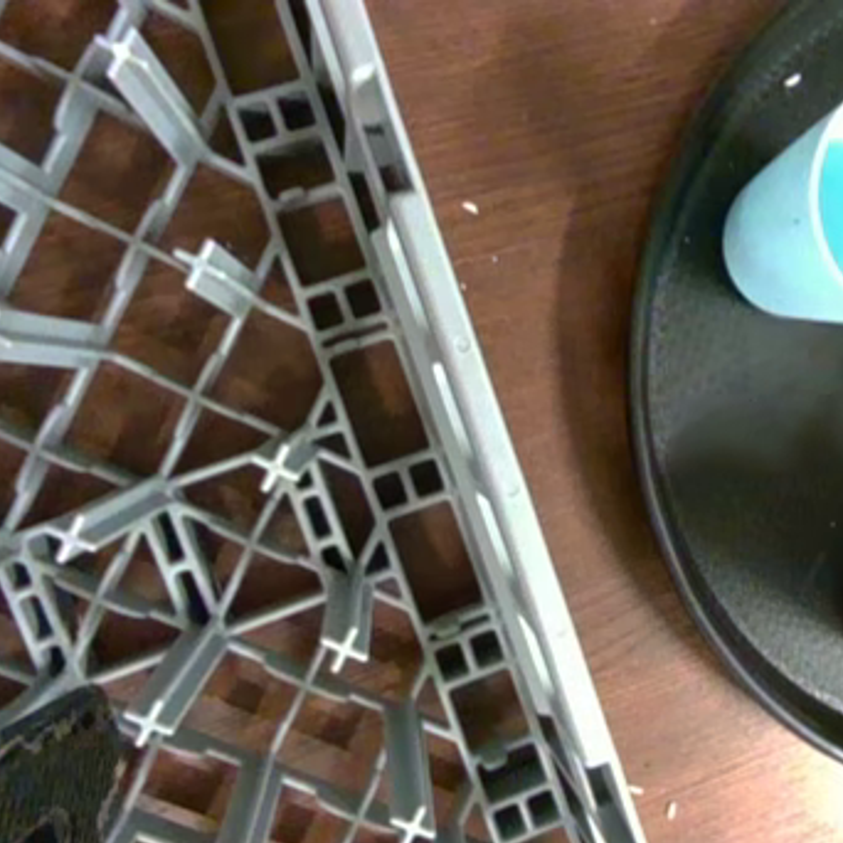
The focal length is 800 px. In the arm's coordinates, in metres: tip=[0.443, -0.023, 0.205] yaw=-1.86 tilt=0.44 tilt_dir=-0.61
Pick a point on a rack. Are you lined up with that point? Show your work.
Rack: at (464, 444)
Going straight down, the gripper lands at: (429, 511)
Offset right in the image ≈ 0.006 m
Offset up in the image ≈ 0.028 m
Image right, in the arm's axes = (cos(yaw), sin(yaw)) = (cos(-1.86), sin(-1.86)) = (-0.285, -0.958)
Image up, in the arm's axes = (-sin(yaw), cos(yaw)) = (0.958, -0.285)
Move = offset right × image right + offset up × image up = 0.006 × (-0.285, -0.958) + 0.028 × (0.958, -0.285) = (0.025, -0.014) m
Goal = tip + move = (0.443, -0.023) + (0.025, -0.014) = (0.468, -0.037) m
Length of the move = √(0.025² + (-0.014)²) = 0.029 m
Lined up (within 0.02 m)? 0.029 ≥ 0.02, so no
